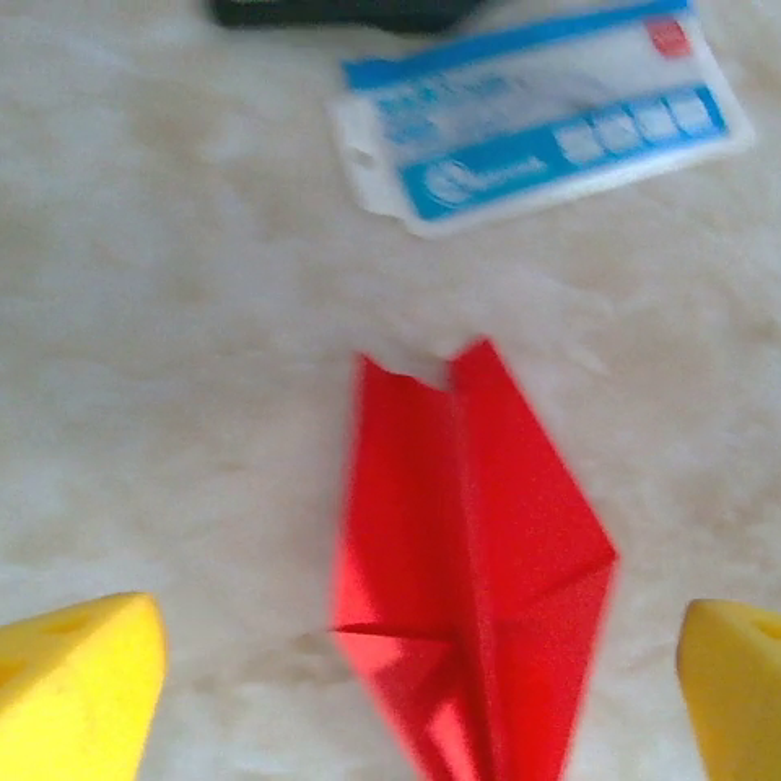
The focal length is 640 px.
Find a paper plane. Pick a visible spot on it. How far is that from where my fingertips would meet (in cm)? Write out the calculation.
Where the fingertips would meet: at (421, 629), depth ≈ 9.4 cm
Paper plane: at (467, 555), depth ≈ 21.8 cm
Ahead = object depth − fingertip depth = 21.8 − 9.4 = 12.4 cm
Right of the fingertips ≈ 1.7 cm
Down from the fingertips ≈ 2.0 cm
Total distance = √(ahead² + right² + down²) = √(12.4² + 1.7² + 2.0²) = 12.7 cm
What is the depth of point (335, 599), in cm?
20.0
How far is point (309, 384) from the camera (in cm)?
24.8
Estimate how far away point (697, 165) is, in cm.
29.4
